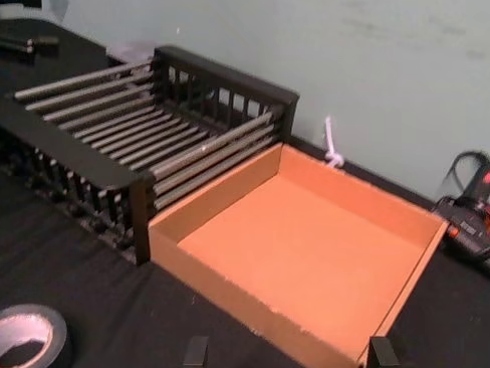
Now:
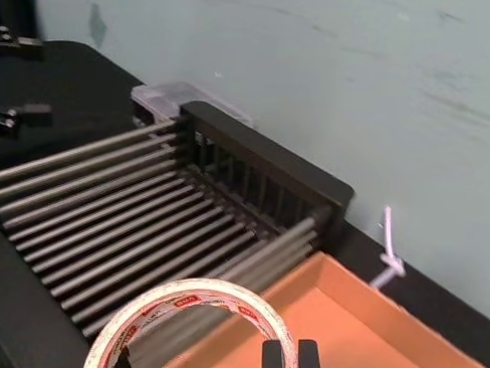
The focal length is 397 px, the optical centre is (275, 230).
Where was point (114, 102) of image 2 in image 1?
[91, 64]
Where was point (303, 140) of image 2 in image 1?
[257, 75]
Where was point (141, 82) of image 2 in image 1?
[107, 48]
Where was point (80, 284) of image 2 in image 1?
hidden
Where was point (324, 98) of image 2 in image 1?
[271, 35]
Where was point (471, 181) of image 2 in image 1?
[383, 82]
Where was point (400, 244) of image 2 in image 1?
[339, 146]
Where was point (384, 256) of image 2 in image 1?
[327, 154]
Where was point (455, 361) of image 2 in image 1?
[380, 200]
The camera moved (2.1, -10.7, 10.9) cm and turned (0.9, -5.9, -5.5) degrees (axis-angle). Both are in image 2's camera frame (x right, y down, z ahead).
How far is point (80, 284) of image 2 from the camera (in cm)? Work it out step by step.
In image 1: hidden, so can't triangulate
Estimated depth ≈ 31.7 cm
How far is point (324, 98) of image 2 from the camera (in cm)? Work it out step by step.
In image 1: (271, 35)
Lens distortion: small
Corrected for the turn = (271, 35) rotated by (-0.9, 5.9, 5.5) degrees = (330, 44)
Parallax in y = 44 − 98 = -54 px
Pixels from centre = 44 − 230 = -186 px
Depth = (focal length × move down − pixels from centre × move ahead) ÷ parallax = (397 × (-10.7) − (-186) × 10.9) ÷ (-54) = (-4247.9 − (-2027.4)) ÷ (-54) = -2220.5 ÷ (-54) = 41.1 cm
